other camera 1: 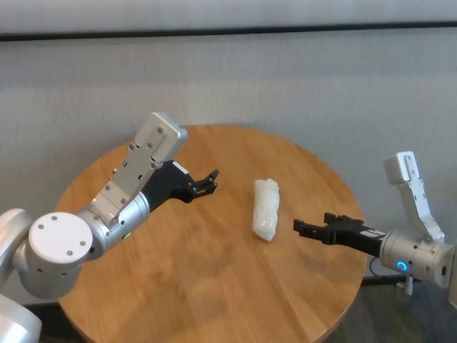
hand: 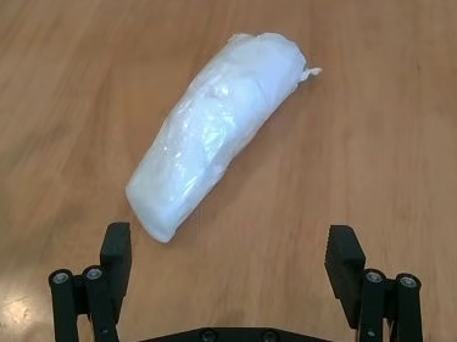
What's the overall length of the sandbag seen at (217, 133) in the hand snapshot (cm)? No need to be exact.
approximately 13 cm

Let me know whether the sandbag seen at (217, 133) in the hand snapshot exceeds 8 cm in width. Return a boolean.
false

